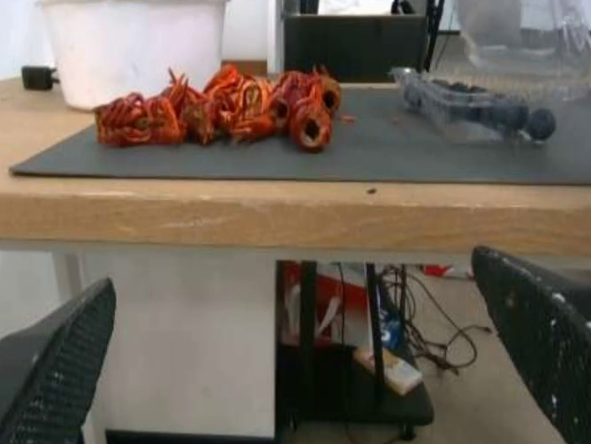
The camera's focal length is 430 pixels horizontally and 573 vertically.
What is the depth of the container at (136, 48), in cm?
48.4
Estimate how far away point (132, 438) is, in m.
1.164
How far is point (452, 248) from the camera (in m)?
0.237
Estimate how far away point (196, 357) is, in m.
1.091
